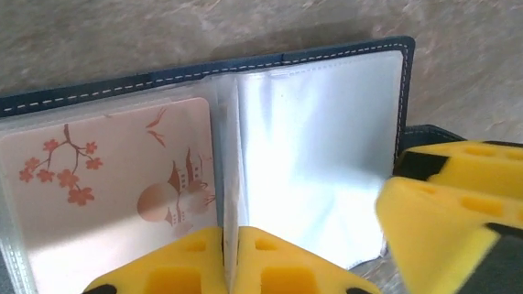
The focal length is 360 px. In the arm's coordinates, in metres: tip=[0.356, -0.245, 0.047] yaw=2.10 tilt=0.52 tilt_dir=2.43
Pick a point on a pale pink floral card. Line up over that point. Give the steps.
Pale pink floral card: at (104, 188)
Where the gripper would land: (190, 199)
Error right in the image ≈ -0.025 m
Error up in the image ≈ 0.010 m
Image right, in the arm's axes = (cos(yaw), sin(yaw)) = (cos(2.10), sin(2.10)) = (-0.505, 0.863)
Image up, in the arm's axes = (-sin(yaw), cos(yaw)) = (-0.863, -0.505)
Move = error right × image right + error up × image up = -0.025 × (-0.505, 0.863) + 0.010 × (-0.863, -0.505) = (0.004, -0.027) m
New position = tip + move = (0.356, -0.245) + (0.004, -0.027) = (0.360, -0.272) m
Distance to move = √(0.004² + (-0.027)²) = 0.027 m
Already lined up (within 0.02 m)? 0.027 ≥ 0.02, so no
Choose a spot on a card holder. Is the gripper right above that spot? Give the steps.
Card holder: at (304, 108)
Where the gripper would land: (190, 199)
Error right in the image ≈ 0.042 m
Error up in the image ≈ 0.025 m
Image right, in the arm's axes = (cos(yaw), sin(yaw)) = (cos(2.10), sin(2.10)) = (-0.505, 0.863)
Image up, in the arm's axes = (-sin(yaw), cos(yaw)) = (-0.863, -0.505)
Move = error right × image right + error up × image up = 0.042 × (-0.505, 0.863) + 0.025 × (-0.863, -0.505) = (-0.043, 0.024) m
New position = tip + move = (0.356, -0.245) + (-0.043, 0.024) = (0.313, -0.221) m
Distance to move = √((-0.043)² + 0.024²) = 0.049 m
Lined up (within 0.02 m)? 0.049 ≥ 0.02, so no
